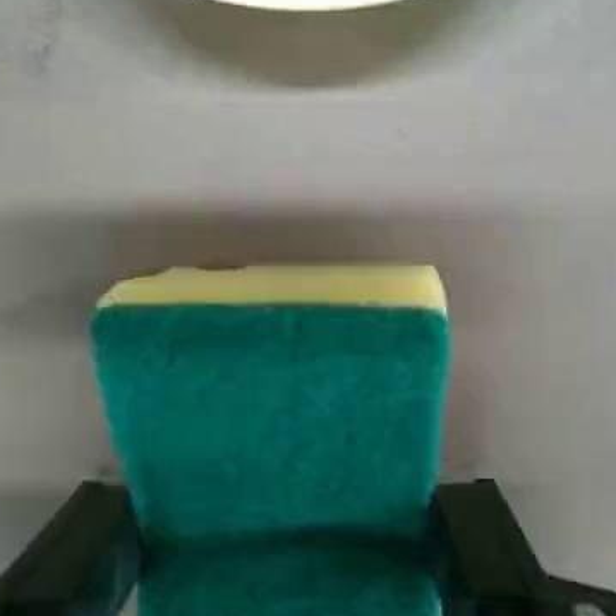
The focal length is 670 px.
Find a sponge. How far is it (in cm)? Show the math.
Pixel: (273, 395)
Endpoints: (127, 478), (433, 478)
Size in pixels = 433 - 127 = 306 px
True size: about 5.7 cm
Distance = focal length * true size / size in pixels = 670 * 5.7 / 306 = 12.5 cm
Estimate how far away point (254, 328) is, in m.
0.115
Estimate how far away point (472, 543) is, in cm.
11.1
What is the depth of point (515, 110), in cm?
14.6
